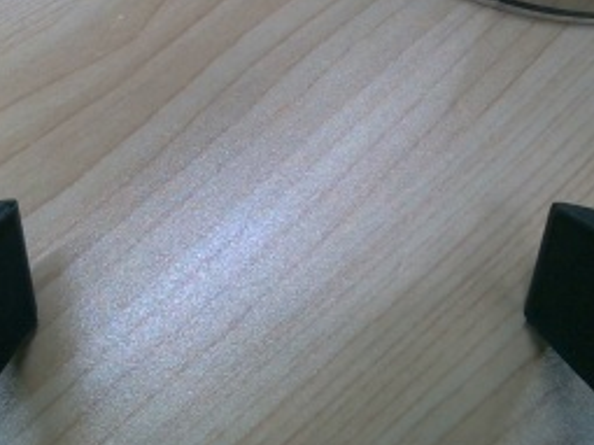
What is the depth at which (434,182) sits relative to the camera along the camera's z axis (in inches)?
4.53

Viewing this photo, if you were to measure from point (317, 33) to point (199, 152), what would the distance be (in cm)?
4.4

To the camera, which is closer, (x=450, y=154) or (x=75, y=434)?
(x=75, y=434)

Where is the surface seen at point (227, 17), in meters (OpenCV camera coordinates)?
(-0.018, -0.052, 0.127)

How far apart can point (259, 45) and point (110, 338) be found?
0.077 meters

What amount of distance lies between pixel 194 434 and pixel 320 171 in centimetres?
6.0

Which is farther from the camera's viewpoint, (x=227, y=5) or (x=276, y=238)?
(x=227, y=5)

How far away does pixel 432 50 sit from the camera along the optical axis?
0.129 meters

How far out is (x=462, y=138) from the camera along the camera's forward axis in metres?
0.120

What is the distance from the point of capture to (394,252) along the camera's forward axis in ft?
0.354

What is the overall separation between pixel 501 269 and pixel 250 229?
5.3 centimetres

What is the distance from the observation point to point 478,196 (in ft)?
0.377

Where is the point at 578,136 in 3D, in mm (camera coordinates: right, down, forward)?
(65, -20, 124)

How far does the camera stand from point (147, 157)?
11.0cm

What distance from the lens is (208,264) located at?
10.3cm

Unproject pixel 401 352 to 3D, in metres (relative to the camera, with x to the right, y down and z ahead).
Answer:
(0.020, 0.026, 0.100)

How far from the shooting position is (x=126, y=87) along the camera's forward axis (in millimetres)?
117

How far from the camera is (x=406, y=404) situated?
0.097 metres

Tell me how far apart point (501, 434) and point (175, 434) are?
0.199 feet

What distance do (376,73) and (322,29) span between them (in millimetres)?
18

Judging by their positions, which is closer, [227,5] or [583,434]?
[583,434]
